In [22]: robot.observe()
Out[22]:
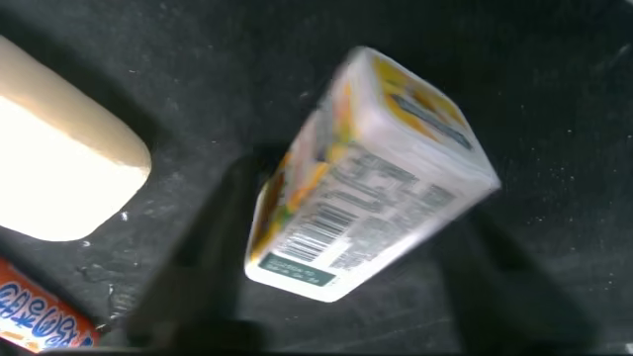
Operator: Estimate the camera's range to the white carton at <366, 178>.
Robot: approx. 81 mm
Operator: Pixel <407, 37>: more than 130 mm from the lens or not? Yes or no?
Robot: no
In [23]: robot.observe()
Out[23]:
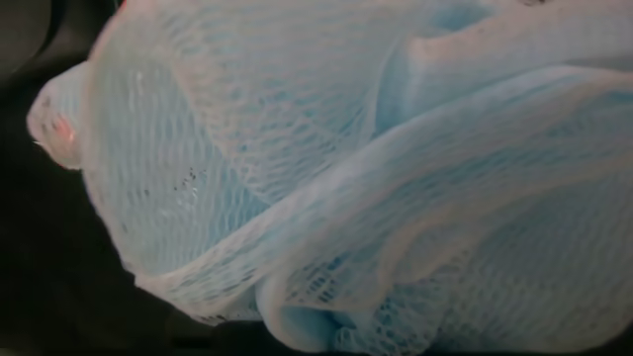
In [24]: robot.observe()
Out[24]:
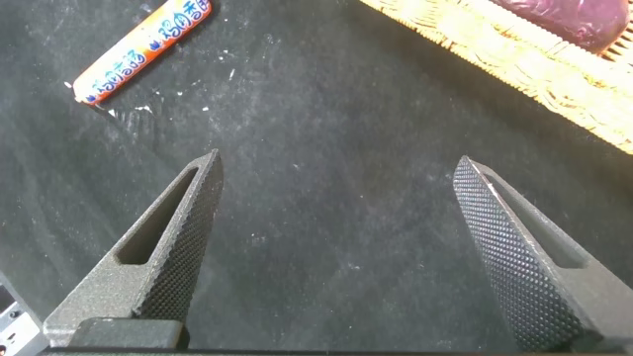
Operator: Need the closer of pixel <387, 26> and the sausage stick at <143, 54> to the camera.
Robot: pixel <387, 26>
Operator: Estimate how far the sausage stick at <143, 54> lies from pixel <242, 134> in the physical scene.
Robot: approx. 127 mm
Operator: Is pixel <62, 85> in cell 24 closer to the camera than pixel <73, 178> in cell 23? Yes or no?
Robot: no
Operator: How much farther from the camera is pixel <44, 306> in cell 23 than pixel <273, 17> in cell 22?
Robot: 196 mm
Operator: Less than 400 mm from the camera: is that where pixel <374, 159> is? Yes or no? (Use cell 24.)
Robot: yes
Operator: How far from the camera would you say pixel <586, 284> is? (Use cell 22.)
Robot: approx. 186 mm
